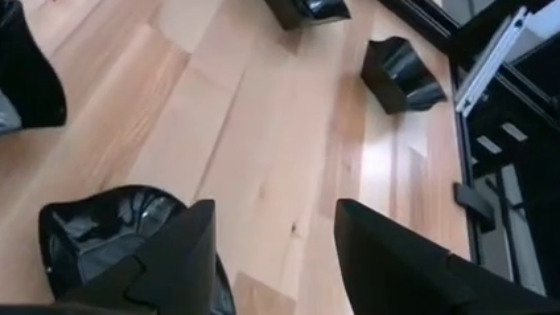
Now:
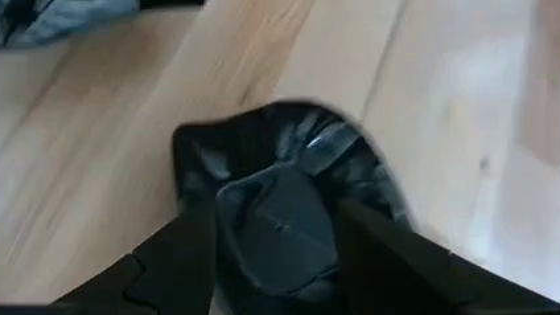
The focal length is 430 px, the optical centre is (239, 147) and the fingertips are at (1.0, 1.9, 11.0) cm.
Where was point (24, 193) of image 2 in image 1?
out of view
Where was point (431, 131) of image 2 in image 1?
[250, 206]
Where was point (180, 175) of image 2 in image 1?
[44, 242]
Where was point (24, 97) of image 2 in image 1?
out of view
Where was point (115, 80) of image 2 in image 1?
[1, 176]
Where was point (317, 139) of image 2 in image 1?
[147, 211]
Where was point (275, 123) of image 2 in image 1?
[115, 201]
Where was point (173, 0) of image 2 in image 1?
[44, 122]
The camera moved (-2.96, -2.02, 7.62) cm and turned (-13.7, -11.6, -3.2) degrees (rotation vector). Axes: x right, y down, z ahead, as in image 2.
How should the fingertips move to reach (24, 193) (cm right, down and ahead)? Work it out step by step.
In image 1: out of view, so can't triangulate
Depth by eye ~ 14.1 cm
Right of the camera = (x - centre x) * depth / focal length = (24 - 239) * 14.1 / 430 = -7.0 cm
Down from the camera = (y - centre y) * depth / focal length = (193 - 147) * 14.1 / 430 = 1.5 cm
Offset = (right, down, depth) - fingertips = (-7.0, 1.5, 14.1) - (1.0, 1.9, 11.0) = (-8.0, -0.4, 3.1) cm
Between the fingers? no
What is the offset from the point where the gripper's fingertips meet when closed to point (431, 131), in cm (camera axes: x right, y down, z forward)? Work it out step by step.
In image 1: (250, 206)
Lens distortion: small
Without the rotation = (250, 206) rotated by (13.7, 11.6, 3.2) degrees = (338, 106)
Parallax in x = 338 - 431 = -93 px
Pixels from centre = 338 - 239 = 99 px
Depth = (focal length * move right - pixels from centre * move ahead) / parallax = (430 * (-2.96) - 99 * 7.62) / (-93) = (-1272.8 - 754.38) / (-93) = -2027.18 / (-93) = 21.8 cm
Right of the camera = (x - centre x) * depth / focal length = (431 - 239) * 21.8 / 430 = 9.7 cm
Down from the camera = (y - centre y) * depth / focal length = (131 - 147) * 21.8 / 430 = -0.8 cm
Offset = (right, down, depth) - fingertips = (9.7, -0.8, 21.8) - (1.0, 1.9, 11.0) = (8.7, -2.7, 10.8) cm
Between the fingers? no
